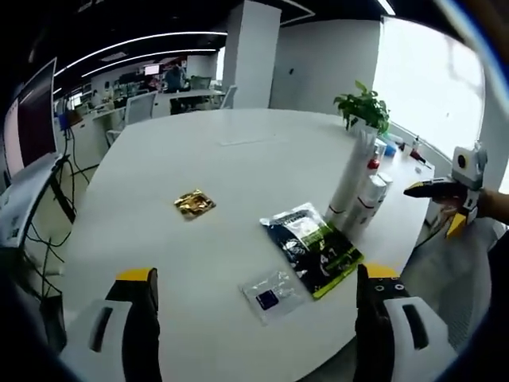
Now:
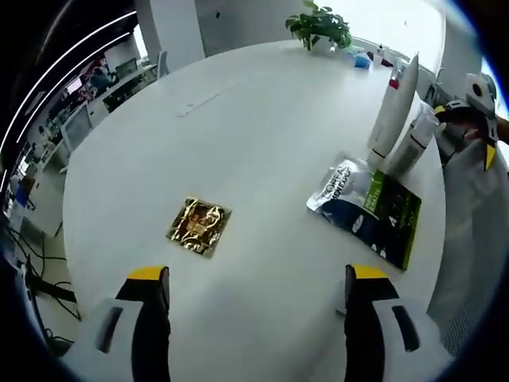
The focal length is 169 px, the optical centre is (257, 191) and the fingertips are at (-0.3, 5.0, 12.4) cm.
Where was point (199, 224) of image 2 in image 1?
[195, 203]
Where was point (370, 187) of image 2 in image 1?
[315, 230]
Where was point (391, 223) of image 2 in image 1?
[321, 259]
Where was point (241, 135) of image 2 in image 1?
[250, 172]
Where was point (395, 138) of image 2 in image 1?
[346, 198]
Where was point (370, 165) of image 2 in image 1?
[325, 217]
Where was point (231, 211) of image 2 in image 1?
[216, 205]
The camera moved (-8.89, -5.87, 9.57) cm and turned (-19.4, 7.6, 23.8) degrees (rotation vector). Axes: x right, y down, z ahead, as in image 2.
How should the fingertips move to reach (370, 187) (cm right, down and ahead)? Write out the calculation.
Same point in image 1: (315, 230)
Lens distortion: too large to triangulate
Depth by eye ≈ 19.2 cm
Right of the camera ≈ 15.3 cm
Down from the camera ≈ -0.5 cm
Offset = (right, down, depth) - fingertips = (15.3, -0.5, 19.2) - (-0.3, 5.0, 12.4) = (15.6, -5.5, 6.8) cm
Is that point where the fingertips would close? no
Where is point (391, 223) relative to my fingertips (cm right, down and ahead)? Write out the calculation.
Same point in image 1: (321, 259)
Lens distortion: too large to triangulate
Depth by eye ≈ 16.1 cm
Right of the camera ≈ 17.0 cm
Down from the camera ≈ 4.1 cm
Offset = (right, down, depth) - fingertips = (17.0, 4.1, 16.1) - (-0.3, 5.0, 12.4) = (17.3, -0.9, 3.7) cm
Is that point where the fingertips would close? no
